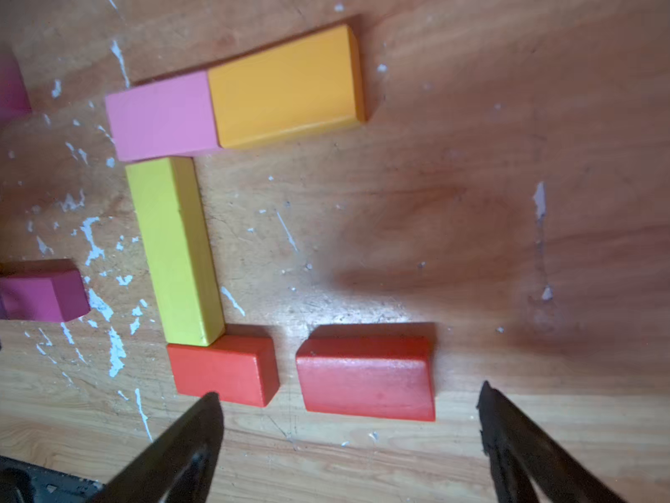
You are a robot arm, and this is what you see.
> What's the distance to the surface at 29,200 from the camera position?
That's 20.5 cm.
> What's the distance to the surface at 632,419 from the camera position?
That's 10.4 cm.
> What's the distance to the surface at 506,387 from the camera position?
That's 11.9 cm.
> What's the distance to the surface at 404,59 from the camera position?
That's 10.7 cm.
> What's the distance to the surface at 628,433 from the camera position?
That's 10.5 cm.
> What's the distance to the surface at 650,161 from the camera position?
That's 8.7 cm.
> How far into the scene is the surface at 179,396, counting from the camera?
19.5 cm from the camera.
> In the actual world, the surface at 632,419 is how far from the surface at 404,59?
I get 15.8 cm.
